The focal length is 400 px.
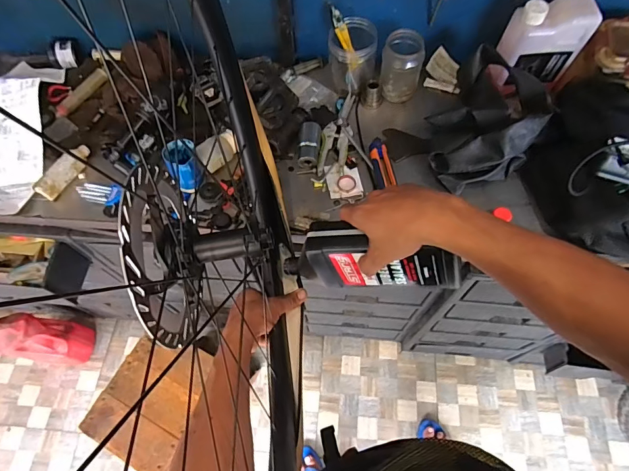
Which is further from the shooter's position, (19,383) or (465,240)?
(19,383)

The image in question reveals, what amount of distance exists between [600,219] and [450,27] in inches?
17.33

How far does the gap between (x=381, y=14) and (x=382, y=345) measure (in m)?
1.07

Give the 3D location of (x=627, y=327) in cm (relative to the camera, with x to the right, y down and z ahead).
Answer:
(25.2, 7.4, 31.9)

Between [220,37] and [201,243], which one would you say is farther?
[220,37]

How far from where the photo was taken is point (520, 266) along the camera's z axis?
0.36 metres

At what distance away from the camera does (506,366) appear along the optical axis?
138.3 cm

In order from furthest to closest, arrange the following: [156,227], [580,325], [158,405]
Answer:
[158,405] → [580,325] → [156,227]

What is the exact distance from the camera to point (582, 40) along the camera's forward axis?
2.223ft

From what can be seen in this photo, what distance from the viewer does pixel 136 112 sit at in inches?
28.97

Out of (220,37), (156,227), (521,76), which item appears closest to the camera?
(156,227)

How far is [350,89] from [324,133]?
0.12m

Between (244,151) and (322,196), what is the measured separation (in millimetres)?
185

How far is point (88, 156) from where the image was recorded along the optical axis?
0.75m

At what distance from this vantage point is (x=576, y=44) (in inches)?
26.92

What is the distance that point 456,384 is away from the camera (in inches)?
53.61

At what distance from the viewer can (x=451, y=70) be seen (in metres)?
0.82

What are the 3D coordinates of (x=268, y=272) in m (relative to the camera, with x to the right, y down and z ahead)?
(-0.070, 0.057, 0.610)

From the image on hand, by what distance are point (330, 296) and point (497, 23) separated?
2.268 ft

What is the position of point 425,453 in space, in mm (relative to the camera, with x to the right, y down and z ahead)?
(120, 237, 431)

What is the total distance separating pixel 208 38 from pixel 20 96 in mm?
531

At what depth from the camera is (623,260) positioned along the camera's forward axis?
0.61 m

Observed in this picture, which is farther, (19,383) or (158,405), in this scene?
(19,383)
